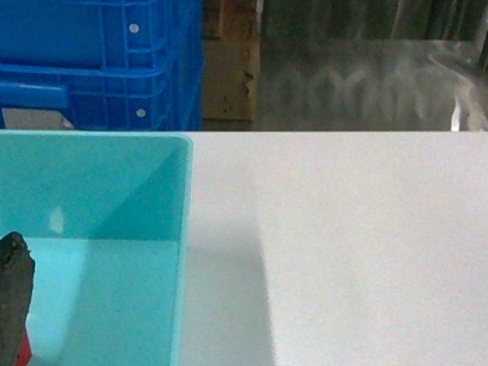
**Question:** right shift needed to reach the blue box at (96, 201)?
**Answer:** no

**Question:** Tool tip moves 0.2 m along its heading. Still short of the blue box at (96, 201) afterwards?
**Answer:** yes

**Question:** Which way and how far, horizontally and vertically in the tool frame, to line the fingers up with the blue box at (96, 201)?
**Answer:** 0.102 m left, then 0.216 m down

